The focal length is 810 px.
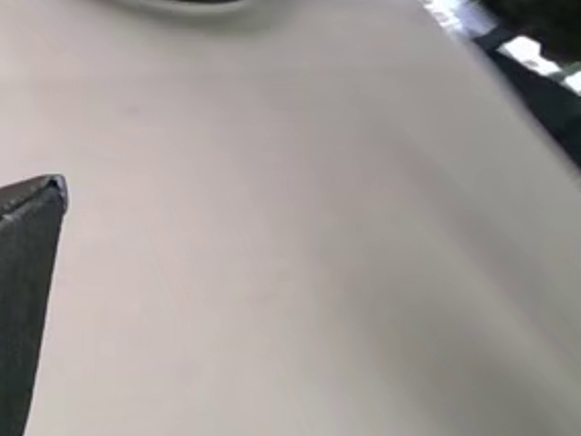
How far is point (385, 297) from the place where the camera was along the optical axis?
0.325 m

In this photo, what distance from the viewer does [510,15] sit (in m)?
0.282

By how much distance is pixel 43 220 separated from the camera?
95 millimetres

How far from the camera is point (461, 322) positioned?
347 mm

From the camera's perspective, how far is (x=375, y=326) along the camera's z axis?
0.309 m

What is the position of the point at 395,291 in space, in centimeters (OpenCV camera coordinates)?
(4.2, 2.9, 33.1)

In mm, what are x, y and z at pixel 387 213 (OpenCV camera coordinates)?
(44, -2, 366)

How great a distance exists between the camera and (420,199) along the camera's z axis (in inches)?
15.53

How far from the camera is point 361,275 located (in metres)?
0.323

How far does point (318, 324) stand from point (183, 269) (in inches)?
2.18

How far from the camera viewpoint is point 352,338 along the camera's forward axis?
0.295 metres

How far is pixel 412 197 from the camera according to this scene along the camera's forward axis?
15.36 inches

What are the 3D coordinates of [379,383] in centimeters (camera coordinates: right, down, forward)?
(3.1, 5.8, 28.9)
